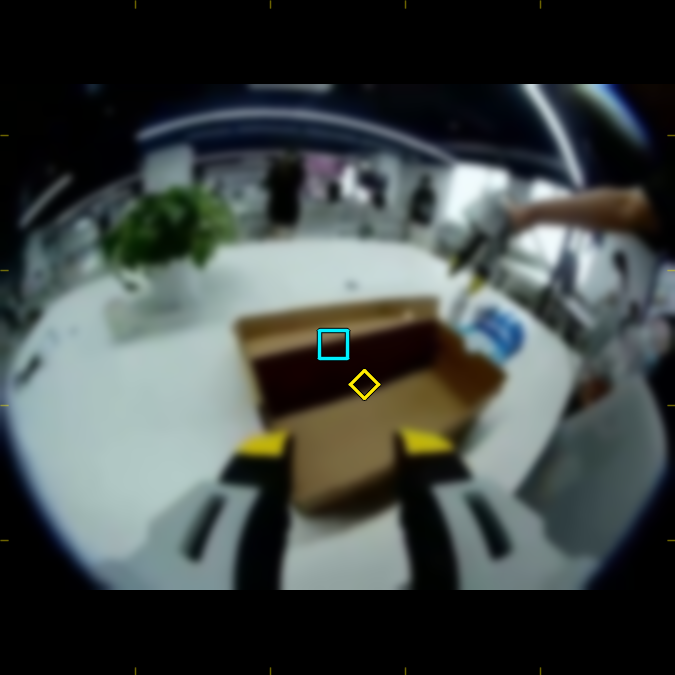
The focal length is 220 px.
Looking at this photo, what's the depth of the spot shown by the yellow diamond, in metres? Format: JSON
{"answer_m": 0.323}
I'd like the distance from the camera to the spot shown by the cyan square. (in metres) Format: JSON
{"answer_m": 0.265}
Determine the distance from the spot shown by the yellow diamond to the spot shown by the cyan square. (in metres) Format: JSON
{"answer_m": 0.095}
